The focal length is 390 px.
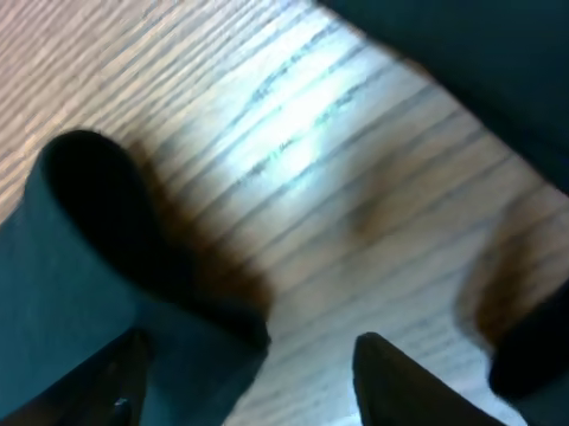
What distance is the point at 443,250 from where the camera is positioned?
0.124 m

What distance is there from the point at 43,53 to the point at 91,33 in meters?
0.023

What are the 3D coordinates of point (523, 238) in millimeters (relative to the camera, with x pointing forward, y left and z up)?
(119, -70, -7)

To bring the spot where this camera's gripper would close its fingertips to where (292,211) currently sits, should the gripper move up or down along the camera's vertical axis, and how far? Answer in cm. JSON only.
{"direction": "up", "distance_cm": 3.5}

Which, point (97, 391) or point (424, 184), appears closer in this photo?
point (97, 391)

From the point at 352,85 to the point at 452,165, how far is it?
3.8 cm

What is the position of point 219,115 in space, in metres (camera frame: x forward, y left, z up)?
(0.128, 0.022, 0.033)

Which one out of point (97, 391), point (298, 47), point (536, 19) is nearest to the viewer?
point (97, 391)

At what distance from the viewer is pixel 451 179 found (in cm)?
11.9

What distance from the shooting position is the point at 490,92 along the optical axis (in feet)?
0.348

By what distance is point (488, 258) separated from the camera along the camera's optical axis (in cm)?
12.2

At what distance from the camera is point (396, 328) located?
0.131m

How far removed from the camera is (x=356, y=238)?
128 millimetres

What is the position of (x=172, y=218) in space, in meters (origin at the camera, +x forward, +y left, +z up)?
(0.138, 0.041, -0.002)

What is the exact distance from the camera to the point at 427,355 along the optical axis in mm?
131

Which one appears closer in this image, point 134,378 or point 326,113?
point 134,378

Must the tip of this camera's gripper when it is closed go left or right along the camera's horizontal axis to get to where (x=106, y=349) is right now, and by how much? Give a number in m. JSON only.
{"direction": "left", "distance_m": 0.028}

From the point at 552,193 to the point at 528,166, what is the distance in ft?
0.034

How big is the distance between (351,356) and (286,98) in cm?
9.0

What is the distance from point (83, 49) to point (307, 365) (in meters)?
0.141

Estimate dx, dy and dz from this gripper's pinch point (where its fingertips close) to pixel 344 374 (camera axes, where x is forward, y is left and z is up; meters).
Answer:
(0.043, -0.030, -0.022)

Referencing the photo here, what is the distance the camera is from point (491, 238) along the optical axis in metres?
0.120

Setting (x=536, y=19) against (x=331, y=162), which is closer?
(x=536, y=19)

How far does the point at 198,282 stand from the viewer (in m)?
0.141

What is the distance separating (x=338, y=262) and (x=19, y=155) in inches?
5.20

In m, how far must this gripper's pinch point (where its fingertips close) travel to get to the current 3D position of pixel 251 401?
0.064

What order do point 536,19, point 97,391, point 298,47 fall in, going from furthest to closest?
point 298,47 > point 536,19 > point 97,391
